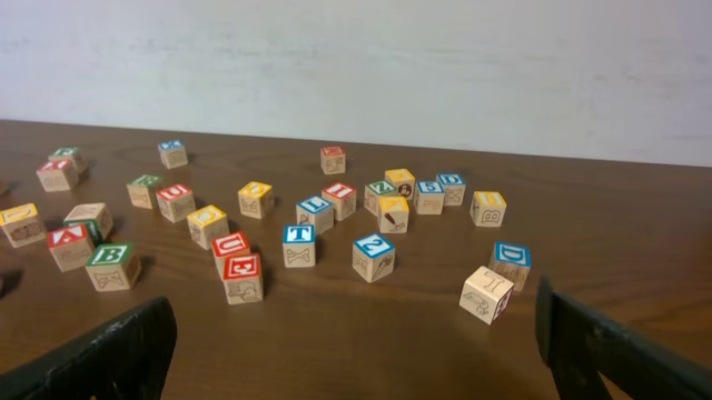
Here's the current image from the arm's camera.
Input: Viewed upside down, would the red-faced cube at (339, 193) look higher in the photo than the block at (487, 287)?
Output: No
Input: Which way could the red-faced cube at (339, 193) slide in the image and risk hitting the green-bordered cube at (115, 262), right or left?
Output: Left
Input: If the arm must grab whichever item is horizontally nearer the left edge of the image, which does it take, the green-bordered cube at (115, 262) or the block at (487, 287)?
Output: The green-bordered cube
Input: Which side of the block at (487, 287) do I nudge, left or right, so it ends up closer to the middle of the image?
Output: Right
